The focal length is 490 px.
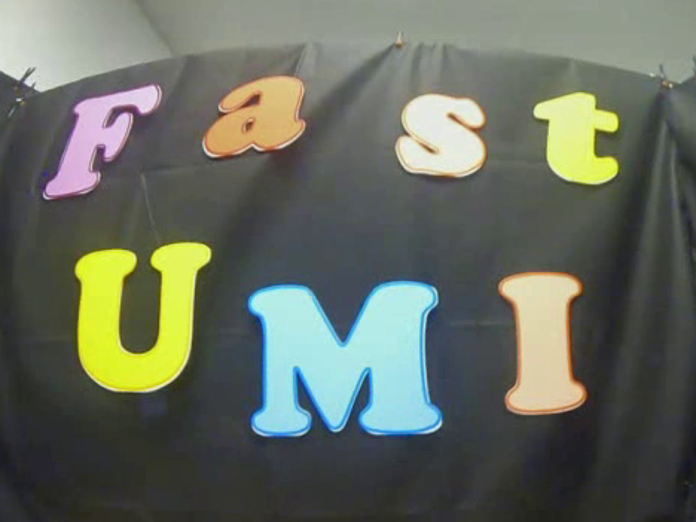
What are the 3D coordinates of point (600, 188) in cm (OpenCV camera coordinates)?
(54.2, -20.9, 96.1)

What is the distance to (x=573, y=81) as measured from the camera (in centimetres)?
108.3

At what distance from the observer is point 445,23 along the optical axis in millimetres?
1206

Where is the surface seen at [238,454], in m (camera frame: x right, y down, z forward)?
(-0.228, 0.379, 0.815)

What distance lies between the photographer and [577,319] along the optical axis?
2.793ft

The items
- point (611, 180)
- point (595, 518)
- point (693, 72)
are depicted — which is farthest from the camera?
point (693, 72)

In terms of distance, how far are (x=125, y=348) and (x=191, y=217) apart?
31.2cm

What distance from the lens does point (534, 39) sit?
117.7 centimetres

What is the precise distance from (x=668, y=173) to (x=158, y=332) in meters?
1.197

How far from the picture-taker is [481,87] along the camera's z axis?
3.510 ft

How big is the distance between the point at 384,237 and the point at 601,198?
489 millimetres

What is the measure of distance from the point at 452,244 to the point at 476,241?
0.158ft

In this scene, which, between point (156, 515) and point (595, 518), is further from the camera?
point (156, 515)

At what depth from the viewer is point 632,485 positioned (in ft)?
2.303

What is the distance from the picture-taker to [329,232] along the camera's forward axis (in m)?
0.932

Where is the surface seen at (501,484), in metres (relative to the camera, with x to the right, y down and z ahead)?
(0.265, 0.465, 0.756)

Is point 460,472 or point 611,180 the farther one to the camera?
point 611,180

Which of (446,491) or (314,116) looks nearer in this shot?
(446,491)

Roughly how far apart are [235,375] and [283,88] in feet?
2.354

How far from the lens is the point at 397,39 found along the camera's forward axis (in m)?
1.124

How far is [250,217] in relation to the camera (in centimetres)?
94.9

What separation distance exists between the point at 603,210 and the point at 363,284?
1.794ft

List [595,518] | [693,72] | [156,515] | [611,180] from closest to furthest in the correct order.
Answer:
[595,518], [156,515], [611,180], [693,72]
